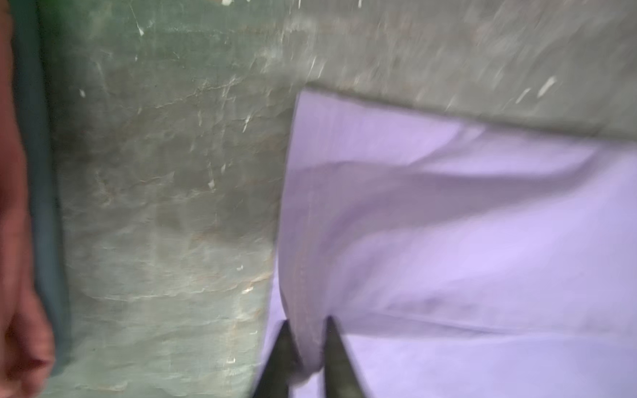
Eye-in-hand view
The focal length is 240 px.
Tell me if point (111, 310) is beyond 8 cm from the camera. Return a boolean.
true
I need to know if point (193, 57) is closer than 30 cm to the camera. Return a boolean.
true
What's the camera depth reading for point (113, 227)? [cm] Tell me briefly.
The z-distance from the camera to point (113, 227) is 15.3 cm.
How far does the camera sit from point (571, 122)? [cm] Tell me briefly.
In camera coordinates, point (571, 122) has a depth of 16.9 cm.
